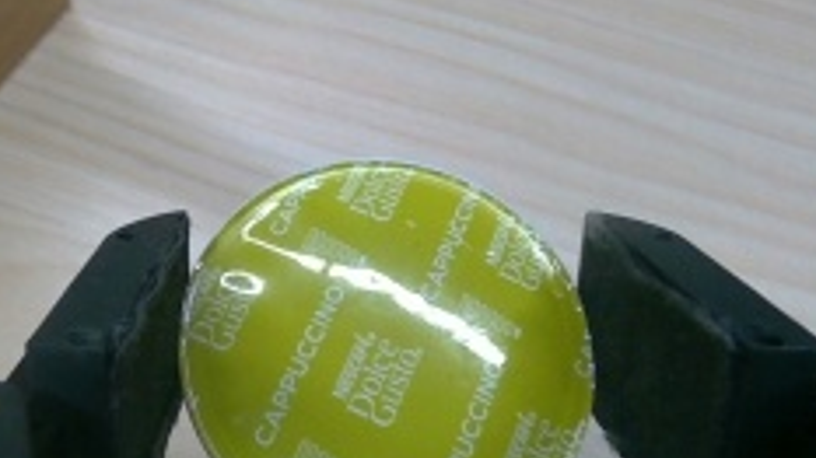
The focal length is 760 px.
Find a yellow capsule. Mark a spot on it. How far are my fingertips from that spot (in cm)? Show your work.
Where the fingertips would meet: pixel (377, 260), depth: about 11.2 cm
Yellow capsule: pixel (386, 351), depth: about 8.2 cm
Forward = object depth - fingertip depth = 8.2 - 11.2 = -3.0 cm
Right of the fingertips: about -0.1 cm
Down from the fingertips: about 0.8 cm
Distance = sqrt(forward^2 + right^2 + down^2) = sqrt((-3.0)^2 + (-0.1)^2 + 0.8^2) = 3.1 cm
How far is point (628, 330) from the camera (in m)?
0.08
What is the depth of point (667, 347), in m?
0.08
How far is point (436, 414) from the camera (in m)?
0.08
